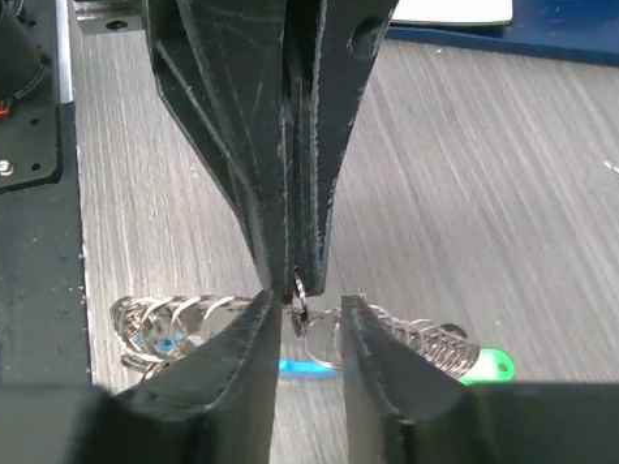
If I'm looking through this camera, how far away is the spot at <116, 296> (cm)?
32.8 centimetres
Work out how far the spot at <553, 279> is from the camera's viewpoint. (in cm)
31.8 centimetres
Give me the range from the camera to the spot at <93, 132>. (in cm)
38.2 centimetres
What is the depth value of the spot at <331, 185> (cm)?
13.0 centimetres
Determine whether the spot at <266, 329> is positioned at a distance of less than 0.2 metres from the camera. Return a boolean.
True
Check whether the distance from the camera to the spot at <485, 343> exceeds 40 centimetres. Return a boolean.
False
